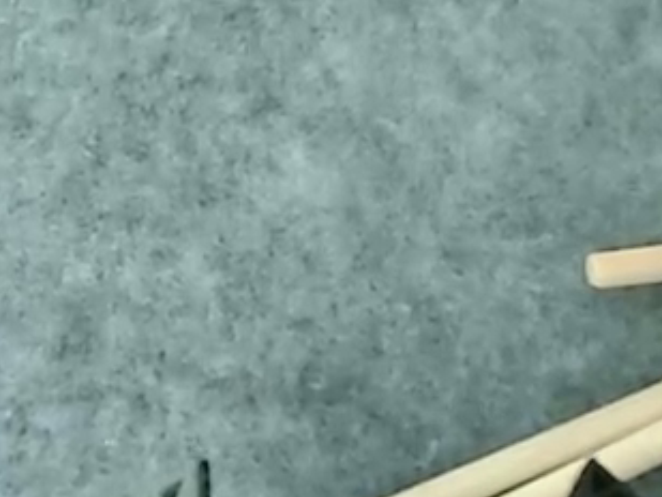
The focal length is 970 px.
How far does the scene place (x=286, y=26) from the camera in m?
0.163

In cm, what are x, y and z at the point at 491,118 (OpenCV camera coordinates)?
(2.6, -2.1, 15.8)

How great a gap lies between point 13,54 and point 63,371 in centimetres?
5.5

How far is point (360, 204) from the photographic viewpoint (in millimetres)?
157

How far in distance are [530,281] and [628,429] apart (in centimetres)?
2.7

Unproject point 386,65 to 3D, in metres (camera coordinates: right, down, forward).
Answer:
(0.009, -0.030, 0.161)

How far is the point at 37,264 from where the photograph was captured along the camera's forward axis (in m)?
0.160

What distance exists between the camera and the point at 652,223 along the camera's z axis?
15.2 cm

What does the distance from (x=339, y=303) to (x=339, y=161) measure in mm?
23

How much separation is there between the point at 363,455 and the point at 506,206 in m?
0.045

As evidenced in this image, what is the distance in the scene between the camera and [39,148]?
0.163m

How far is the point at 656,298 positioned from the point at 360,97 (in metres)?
0.056

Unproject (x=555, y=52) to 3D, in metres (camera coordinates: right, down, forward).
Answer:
(0.036, -0.031, 0.159)

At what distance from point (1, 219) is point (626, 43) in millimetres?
105

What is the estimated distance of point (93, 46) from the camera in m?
0.166

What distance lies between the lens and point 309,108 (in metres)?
0.160

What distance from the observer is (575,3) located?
0.160 m

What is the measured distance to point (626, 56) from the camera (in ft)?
0.517
